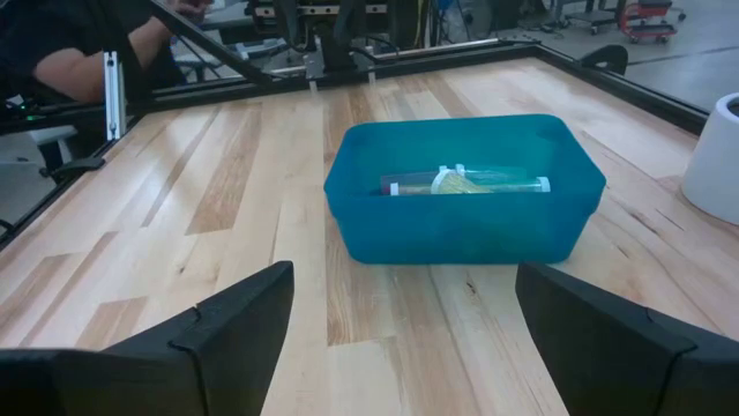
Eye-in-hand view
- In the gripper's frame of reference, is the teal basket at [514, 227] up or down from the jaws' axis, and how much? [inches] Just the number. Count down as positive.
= 1.7
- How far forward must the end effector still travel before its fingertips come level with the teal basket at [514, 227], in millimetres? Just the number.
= 134
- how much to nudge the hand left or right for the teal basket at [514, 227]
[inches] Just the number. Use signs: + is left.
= -3.4
